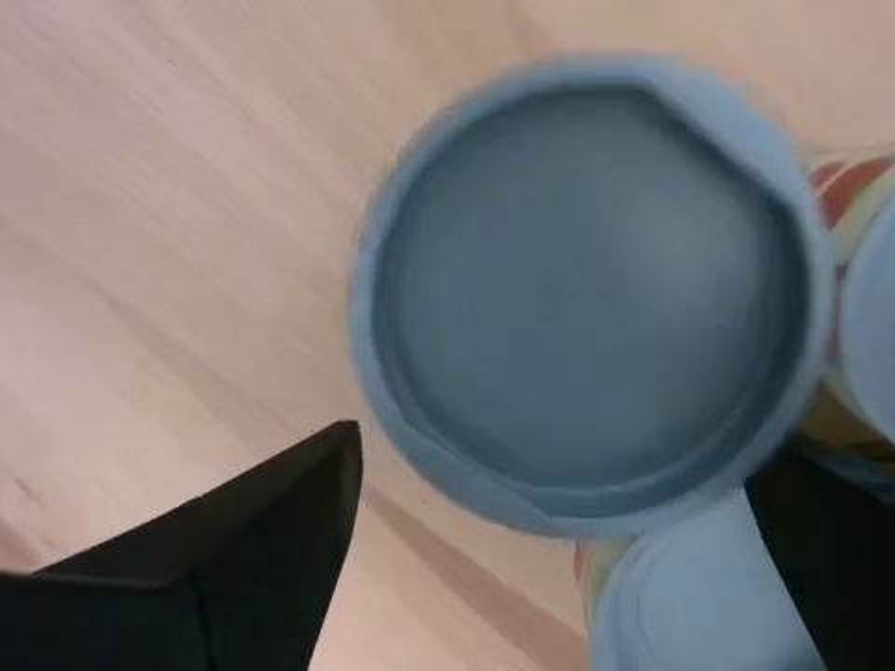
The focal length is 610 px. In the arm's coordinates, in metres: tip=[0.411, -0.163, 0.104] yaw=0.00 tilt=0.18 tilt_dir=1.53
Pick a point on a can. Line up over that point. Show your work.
Can: at (592, 306)
Spot straight below the gripper: (561, 442)
Offset right in the picture: about 0.003 m
Offset up in the picture: about 0.026 m
Picture right, in the arm's axes = (cos(yaw), sin(yaw)) = (cos(0.00), sin(0.00)) = (1.000, 0.000)
Picture up, in the arm's axes = (-sin(yaw), cos(yaw)) = (0.000, 1.000)
Move = offset right * picture right + offset up * picture up = 0.003 * (1.000, 0.000) + 0.026 * (0.000, 1.000) = (0.003, 0.026) m
New position = tip + move = (0.411, -0.163) + (0.003, 0.026) = (0.414, -0.137) m
Distance to move = sqrt(0.003^2 + 0.026^2) = 0.026 m
Lined up already (within 0.02 m)? 0.026 >= 0.02, so no
